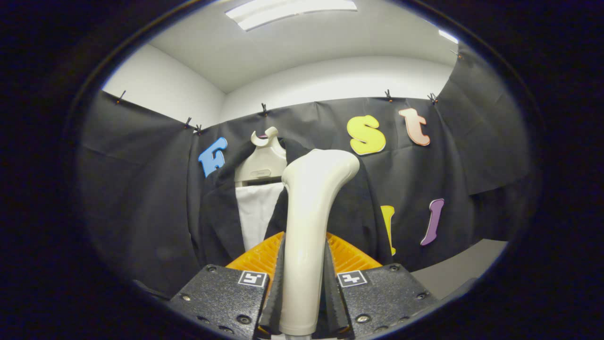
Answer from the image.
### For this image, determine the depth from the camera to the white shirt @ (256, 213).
~0.257m

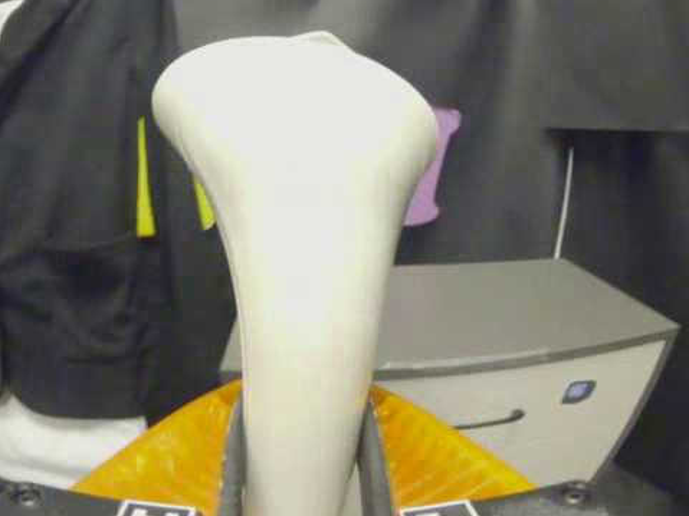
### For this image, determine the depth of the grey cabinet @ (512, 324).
~0.530m

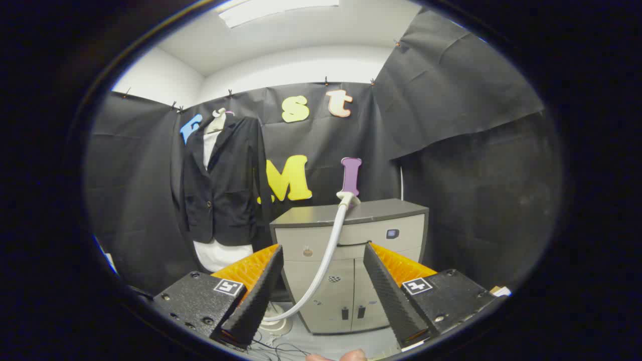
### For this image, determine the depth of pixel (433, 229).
~0.667m

